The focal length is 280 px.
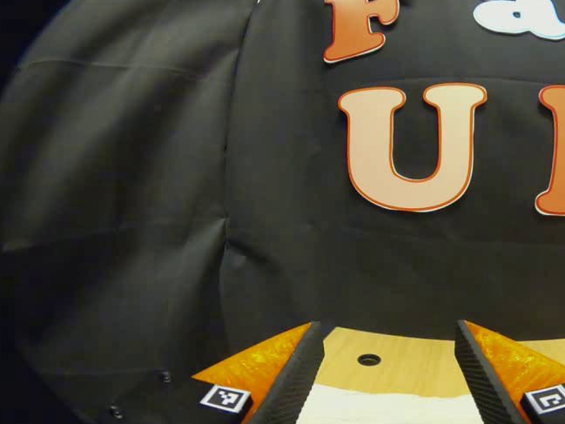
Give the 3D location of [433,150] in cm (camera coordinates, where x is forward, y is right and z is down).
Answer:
(54.9, 33.2, -16.5)

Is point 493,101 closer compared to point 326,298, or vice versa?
point 493,101

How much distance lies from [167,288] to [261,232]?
30.1 cm

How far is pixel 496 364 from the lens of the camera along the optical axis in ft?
0.228

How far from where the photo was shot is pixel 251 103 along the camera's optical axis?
736 mm

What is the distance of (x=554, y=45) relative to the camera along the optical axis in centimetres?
31.0

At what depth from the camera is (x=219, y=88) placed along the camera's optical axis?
0.739 metres

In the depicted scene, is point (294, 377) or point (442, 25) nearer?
point (294, 377)

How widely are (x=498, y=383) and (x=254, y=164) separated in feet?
2.375

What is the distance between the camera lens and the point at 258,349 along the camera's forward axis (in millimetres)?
117

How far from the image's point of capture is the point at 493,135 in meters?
0.455

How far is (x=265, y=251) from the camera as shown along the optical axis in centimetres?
74.1

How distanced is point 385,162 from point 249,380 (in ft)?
2.031

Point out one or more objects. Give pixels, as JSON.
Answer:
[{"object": "wooden table", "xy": [426, 364]}]

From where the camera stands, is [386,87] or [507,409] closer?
[507,409]

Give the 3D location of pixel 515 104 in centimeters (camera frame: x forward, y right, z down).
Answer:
(41.2, 48.8, -29.0)

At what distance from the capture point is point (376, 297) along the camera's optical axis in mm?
678

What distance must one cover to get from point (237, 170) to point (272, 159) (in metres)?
0.101
